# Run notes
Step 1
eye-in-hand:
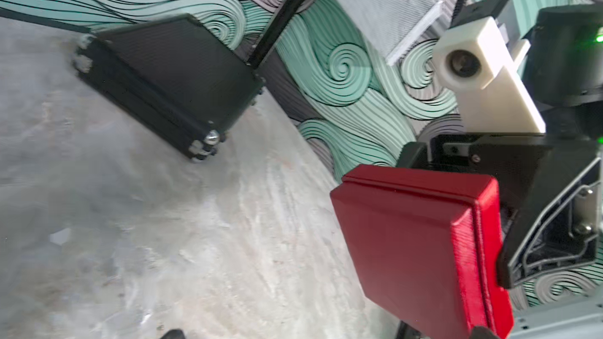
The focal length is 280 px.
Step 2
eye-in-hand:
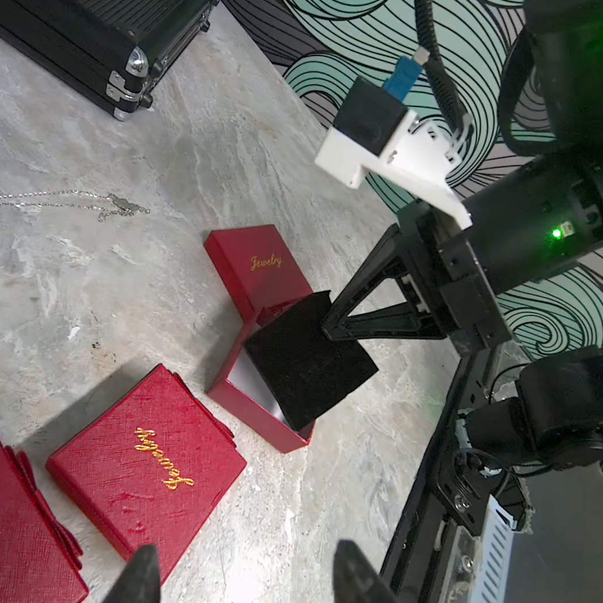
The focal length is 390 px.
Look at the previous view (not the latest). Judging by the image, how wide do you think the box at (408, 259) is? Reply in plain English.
Around 0.086m, I'd say.

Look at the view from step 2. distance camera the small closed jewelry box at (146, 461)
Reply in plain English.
About 0.220m.

